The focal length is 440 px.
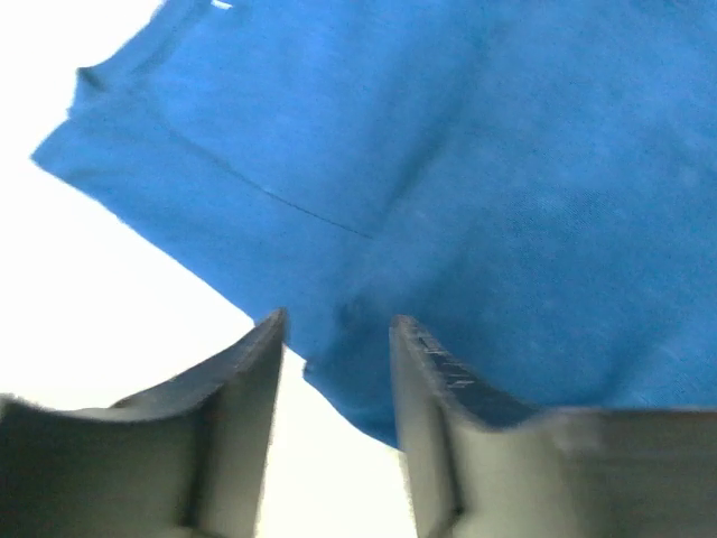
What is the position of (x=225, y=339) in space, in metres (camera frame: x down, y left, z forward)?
(0.034, 0.067, 0.224)

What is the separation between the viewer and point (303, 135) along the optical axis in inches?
8.74

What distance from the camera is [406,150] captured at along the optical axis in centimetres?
20.4

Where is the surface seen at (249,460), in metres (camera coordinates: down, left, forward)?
(0.043, 0.025, 0.100)

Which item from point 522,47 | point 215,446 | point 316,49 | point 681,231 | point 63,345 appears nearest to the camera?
point 215,446

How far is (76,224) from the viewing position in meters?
0.25

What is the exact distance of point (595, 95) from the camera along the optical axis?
0.579 feet

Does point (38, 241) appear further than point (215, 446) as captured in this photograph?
Yes

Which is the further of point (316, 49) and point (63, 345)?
point (63, 345)

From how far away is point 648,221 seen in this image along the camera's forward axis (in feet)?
0.56

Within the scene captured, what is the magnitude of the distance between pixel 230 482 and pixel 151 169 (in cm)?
20.0

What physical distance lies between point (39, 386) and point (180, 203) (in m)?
0.14

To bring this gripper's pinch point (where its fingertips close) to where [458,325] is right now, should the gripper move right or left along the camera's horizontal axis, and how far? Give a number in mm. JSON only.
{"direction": "right", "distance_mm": 50}

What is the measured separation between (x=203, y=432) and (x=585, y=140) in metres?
0.18

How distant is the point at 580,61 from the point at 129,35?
0.24m

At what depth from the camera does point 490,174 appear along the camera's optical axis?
18.7 cm

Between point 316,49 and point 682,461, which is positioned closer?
point 682,461

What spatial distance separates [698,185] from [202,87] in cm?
23.9

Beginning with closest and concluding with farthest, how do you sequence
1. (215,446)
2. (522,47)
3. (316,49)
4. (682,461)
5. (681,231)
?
1. (682,461)
2. (215,446)
3. (681,231)
4. (522,47)
5. (316,49)

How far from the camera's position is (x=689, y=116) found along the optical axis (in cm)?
16.8

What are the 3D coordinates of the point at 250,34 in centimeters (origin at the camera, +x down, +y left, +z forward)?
(-12.9, 5.8, 23.5)

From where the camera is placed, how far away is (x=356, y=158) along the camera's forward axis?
21.1cm

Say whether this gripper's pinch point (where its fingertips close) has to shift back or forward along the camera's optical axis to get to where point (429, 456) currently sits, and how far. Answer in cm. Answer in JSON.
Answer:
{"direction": "back", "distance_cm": 7.6}

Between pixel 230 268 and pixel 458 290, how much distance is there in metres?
0.11

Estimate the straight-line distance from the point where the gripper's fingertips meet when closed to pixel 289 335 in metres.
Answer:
0.07

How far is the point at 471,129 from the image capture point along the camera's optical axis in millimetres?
195

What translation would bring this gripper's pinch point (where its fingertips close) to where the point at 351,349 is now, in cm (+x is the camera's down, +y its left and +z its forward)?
(1.7, -0.3, 4.9)
